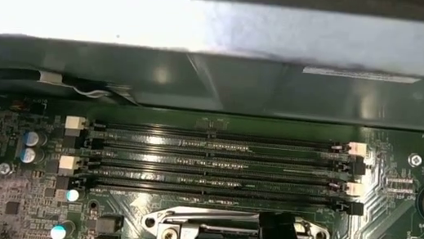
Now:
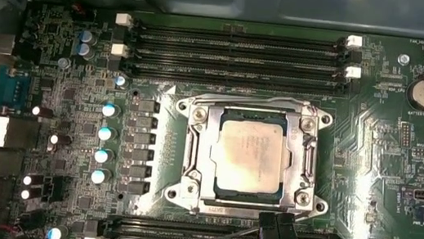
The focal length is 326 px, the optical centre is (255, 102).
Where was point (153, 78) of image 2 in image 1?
[114, 187]
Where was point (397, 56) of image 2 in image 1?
[407, 157]
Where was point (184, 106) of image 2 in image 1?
[151, 222]
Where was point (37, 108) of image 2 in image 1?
out of view
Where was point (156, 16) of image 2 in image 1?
[118, 110]
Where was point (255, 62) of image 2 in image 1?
[237, 167]
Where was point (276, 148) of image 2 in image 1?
out of view
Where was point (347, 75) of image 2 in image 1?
[348, 190]
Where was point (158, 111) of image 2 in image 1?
[120, 228]
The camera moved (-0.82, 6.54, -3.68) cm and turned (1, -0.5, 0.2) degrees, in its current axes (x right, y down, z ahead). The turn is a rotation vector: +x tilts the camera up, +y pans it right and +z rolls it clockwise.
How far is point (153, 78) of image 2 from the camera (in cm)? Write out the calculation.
In image 1: (114, 187)
Lens distortion: small
Corrected for the turn = (114, 187) rotated by (-1, 0.5, -0.2) degrees = (117, 193)
Shift in y = 193 - 78 = 115 px
Pixels from centre = 193 - 102 = 91 px
Depth = (focal length * move down - pixels from centre * move ahead) / shift = (326 * 6.54 - 91 * (-3.68)) / 115 = (2132.04 - (-334.88)) / 115 = 2466.92 / 115 = 21.5 cm
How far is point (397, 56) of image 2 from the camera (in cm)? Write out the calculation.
In image 1: (407, 157)
Lens distortion: small
Corrected for the turn = (407, 157) rotated by (-1, 0.5, -0.2) degrees = (411, 163)
Shift in y = 163 - 56 = 107 px
Pixels from centre = 163 - 102 = 61 px
Depth = (focal length * move down - pixels from centre * move ahead) / shift = (326 * 6.54 - 61 * (-3.68)) / 107 = (2132.04 - (-224.48)) / 107 = 2356.52 / 107 = 22.0 cm
